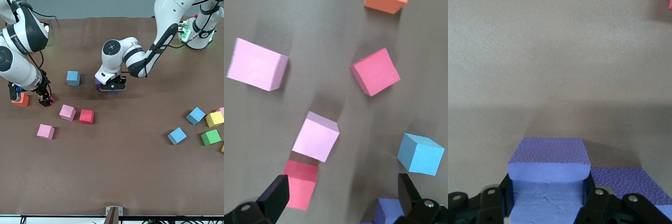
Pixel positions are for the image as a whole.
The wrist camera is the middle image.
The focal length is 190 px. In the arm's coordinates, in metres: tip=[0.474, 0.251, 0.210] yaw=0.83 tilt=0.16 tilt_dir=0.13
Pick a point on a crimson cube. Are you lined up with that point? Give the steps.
Crimson cube: at (374, 71)
Where the gripper would land: (336, 117)
Offset right in the image ≈ 0.063 m
Offset up in the image ≈ 0.090 m
Image right, in the arm's axes = (cos(yaw), sin(yaw)) = (cos(0.83), sin(0.83)) = (0.675, 0.738)
Image up, in the arm's axes = (-sin(yaw), cos(yaw)) = (-0.738, 0.675)
Move = offset right × image right + offset up × image up = 0.063 × (0.675, 0.738) + 0.090 × (-0.738, 0.675) = (-0.024, 0.107) m
Target = tip + move = (0.474, 0.251) + (-0.024, 0.107) = (0.450, 0.358) m
Length of the move = √((-0.024)² + 0.107²) = 0.110 m
Lined up (within 0.02 m)? 0.110 ≥ 0.02, so no
